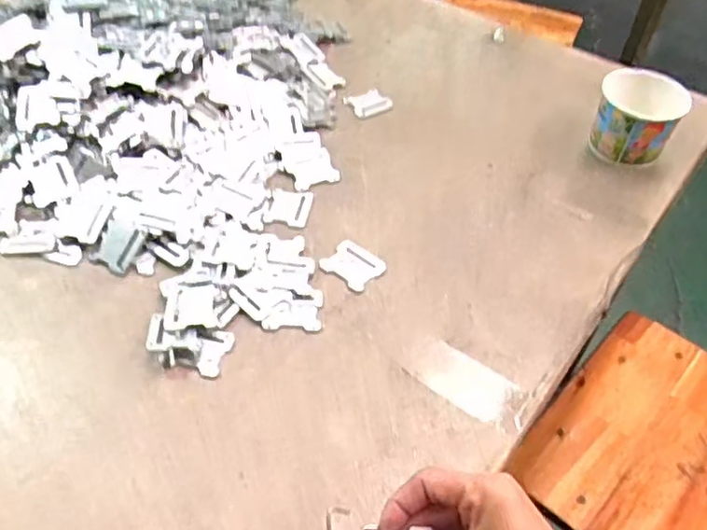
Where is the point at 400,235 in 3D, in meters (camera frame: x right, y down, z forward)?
(0.048, -0.030, 0.641)

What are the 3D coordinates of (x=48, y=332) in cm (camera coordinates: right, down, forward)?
(-26.2, 5.8, 54.5)

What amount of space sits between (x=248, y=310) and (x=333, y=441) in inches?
5.62

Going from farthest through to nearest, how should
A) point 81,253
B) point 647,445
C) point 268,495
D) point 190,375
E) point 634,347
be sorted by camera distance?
1. point 634,347
2. point 647,445
3. point 81,253
4. point 190,375
5. point 268,495

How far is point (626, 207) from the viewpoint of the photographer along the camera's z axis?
0.676 meters

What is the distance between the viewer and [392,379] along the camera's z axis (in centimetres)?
52.9

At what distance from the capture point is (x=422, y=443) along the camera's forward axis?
0.490 m

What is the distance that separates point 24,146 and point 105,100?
9.5 centimetres

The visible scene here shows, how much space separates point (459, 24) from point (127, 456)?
742 millimetres

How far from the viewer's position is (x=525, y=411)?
0.512m

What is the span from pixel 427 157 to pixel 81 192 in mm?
374

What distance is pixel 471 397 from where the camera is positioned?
0.517m

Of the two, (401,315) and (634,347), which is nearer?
(401,315)

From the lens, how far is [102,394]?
0.509 m

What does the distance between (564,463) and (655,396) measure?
14.3 cm

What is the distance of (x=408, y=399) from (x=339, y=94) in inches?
16.99

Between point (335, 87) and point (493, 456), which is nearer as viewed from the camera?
point (493, 456)

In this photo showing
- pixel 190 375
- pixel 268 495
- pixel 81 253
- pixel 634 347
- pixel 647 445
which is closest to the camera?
pixel 268 495

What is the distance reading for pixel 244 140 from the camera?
0.698 metres

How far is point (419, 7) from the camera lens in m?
0.967

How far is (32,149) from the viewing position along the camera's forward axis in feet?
2.151

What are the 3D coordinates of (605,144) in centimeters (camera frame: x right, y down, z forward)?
(28.3, -13.5, 71.0)

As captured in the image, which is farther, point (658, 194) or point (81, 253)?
point (658, 194)
